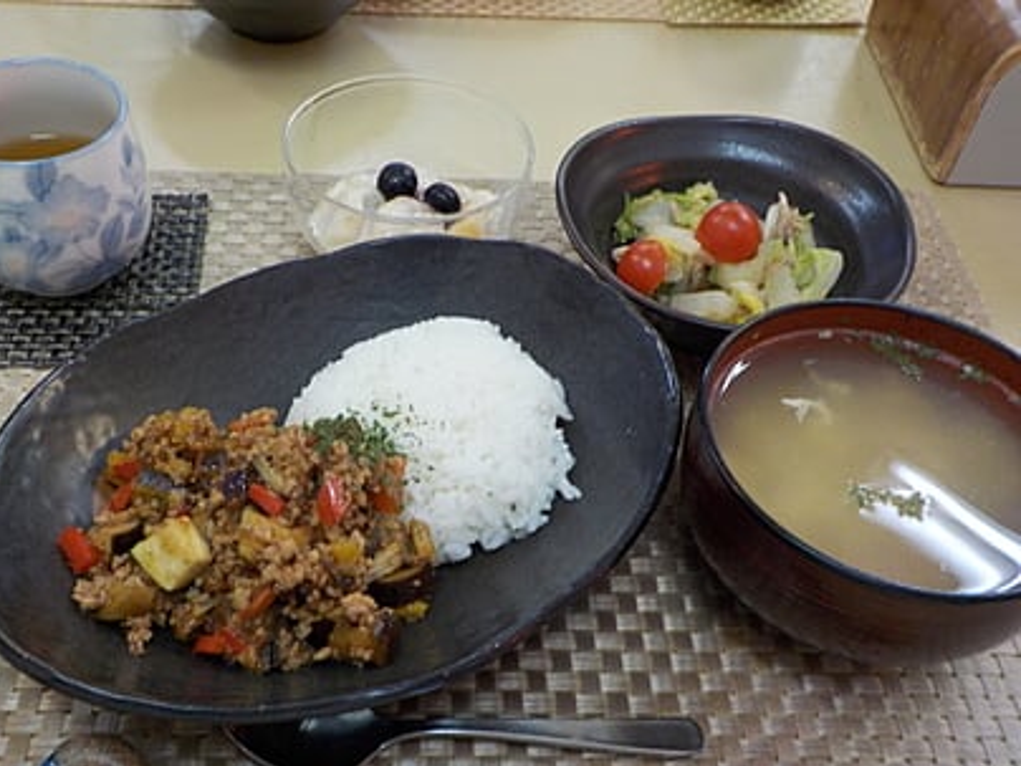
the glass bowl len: 10 centimetres
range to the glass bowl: 64 centimetres
